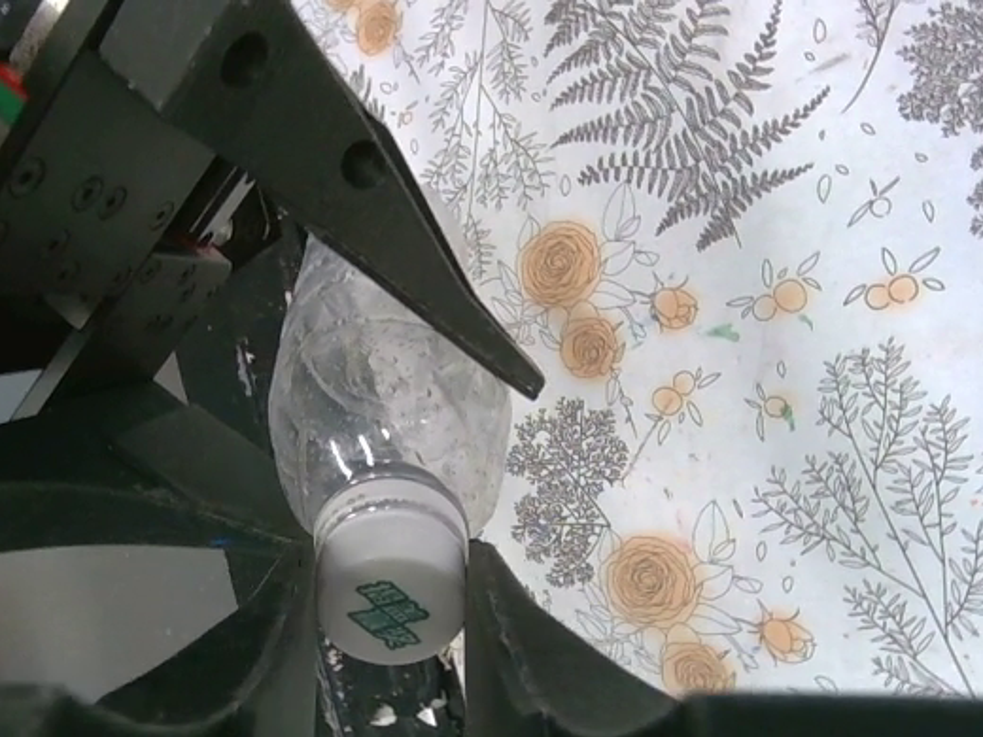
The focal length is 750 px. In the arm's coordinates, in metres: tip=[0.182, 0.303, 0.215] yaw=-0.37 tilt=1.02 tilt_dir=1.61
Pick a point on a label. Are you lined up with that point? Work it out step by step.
Label: at (390, 615)
Where the gripper would land if lowered vertically: (661, 517)
Gap right in the picture ≈ 0.005 m (as if seen from straight overhead; perspective puts the point's pixel left of the landing spot)
Gap up in the picture ≈ -0.009 m
Picture right, in the arm's axes = (cos(yaw), sin(yaw)) = (cos(-0.37), sin(-0.37)) = (0.932, -0.362)
Picture up, in the arm's axes = (-sin(yaw), cos(yaw)) = (0.362, 0.932)
Move = gap right × picture right + gap up × picture up = 0.005 × (0.932, -0.362) + (-0.009) × (0.362, 0.932) = (0.001, -0.010) m
Target = tip + move = (0.182, 0.303) + (0.001, -0.010) = (0.183, 0.293) m
Length of the move = √(0.001² + (-0.010)²) = 0.010 m
Lined up (within 0.02 m)? 0.010 < 0.02, so yes
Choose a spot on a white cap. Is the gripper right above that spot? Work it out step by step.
White cap: at (390, 530)
Where the gripper would land if lowered vertically: (661, 517)
Gap right in the picture ≈ 0.006 m (as if seen from straight overhead; perspective puts the point's pixel left of the landing spot)
Gap up in the picture ≈ 0.007 m
Picture right, in the arm's axes = (cos(yaw), sin(yaw)) = (cos(-0.37), sin(-0.37)) = (0.932, -0.362)
Picture up, in the arm's axes = (-sin(yaw), cos(yaw)) = (0.362, 0.932)
Move = gap right × picture right + gap up × picture up = 0.006 × (0.932, -0.362) + 0.007 × (0.362, 0.932) = (0.008, 0.004) m
Target = tip + move = (0.182, 0.303) + (0.008, 0.004) = (0.190, 0.307) m
Length of the move = √(0.008² + 0.004²) = 0.009 m
Lined up (within 0.02 m)? 0.009 < 0.02, so yes
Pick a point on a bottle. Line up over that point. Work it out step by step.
Bottle: at (390, 426)
Where the gripper would land if lowered vertically: (661, 517)
Gap right in the picture ≈ -0.006 m
Gap up in the picture ≈ 0.028 m
Picture right, in the arm's axes = (cos(yaw), sin(yaw)) = (cos(-0.37), sin(-0.37)) = (0.932, -0.362)
Picture up, in the arm's axes = (-sin(yaw), cos(yaw)) = (0.362, 0.932)
Move = gap right × picture right + gap up × picture up = -0.006 × (0.932, -0.362) + 0.028 × (0.362, 0.932) = (0.005, 0.028) m
Target = tip + move = (0.182, 0.303) + (0.005, 0.028) = (0.187, 0.331) m
Length of the move = √(0.005² + 0.028²) = 0.028 m
Lined up before the move (within 0.02 m)? 0.028 ≥ 0.02, so no
